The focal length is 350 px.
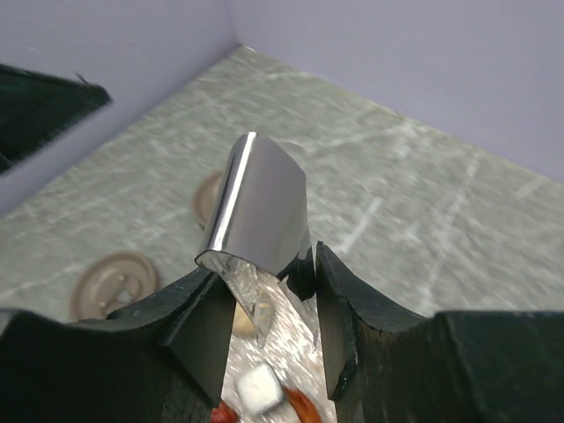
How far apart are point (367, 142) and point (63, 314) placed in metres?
0.505

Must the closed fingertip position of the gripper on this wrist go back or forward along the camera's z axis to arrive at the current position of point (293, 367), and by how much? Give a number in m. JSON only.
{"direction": "forward", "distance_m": 0.228}

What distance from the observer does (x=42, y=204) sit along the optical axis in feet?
1.870

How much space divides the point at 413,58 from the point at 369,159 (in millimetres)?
163

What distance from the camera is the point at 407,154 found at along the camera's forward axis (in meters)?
0.534

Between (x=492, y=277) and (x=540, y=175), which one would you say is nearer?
(x=492, y=277)

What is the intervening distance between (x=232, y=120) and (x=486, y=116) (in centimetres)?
40.9

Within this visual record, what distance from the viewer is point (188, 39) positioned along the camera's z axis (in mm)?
696

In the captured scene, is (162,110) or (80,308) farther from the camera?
(162,110)

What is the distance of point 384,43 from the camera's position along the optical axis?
533mm

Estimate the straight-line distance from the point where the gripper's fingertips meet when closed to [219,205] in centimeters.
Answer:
5.3

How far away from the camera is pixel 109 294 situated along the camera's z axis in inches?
17.41

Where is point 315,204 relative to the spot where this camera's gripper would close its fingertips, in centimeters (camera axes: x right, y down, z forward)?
(4.4, -2.7, 35.5)

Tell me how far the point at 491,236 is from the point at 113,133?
2.192 ft

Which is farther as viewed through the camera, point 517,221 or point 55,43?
point 55,43

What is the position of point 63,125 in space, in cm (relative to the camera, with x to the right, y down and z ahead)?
(-14.8, -5.5, 22.6)

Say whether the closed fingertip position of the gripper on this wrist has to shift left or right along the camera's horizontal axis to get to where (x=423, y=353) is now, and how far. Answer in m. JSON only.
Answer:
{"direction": "right", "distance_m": 0.020}

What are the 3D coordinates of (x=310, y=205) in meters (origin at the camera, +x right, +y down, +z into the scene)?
(0.032, -0.006, 0.503)

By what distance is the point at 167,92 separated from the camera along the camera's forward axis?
28.25 inches

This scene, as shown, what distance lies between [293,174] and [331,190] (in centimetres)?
40.3

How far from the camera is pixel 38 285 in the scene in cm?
48.4

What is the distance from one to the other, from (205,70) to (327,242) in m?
0.507

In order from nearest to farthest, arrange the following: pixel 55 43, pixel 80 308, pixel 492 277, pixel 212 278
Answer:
pixel 212 278, pixel 492 277, pixel 80 308, pixel 55 43

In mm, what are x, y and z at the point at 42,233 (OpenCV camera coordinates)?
(-384, 37, 536)

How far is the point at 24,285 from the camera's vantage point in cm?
48.6

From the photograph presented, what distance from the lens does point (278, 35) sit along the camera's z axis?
2.229 ft

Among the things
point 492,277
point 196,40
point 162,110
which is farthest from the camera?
point 196,40
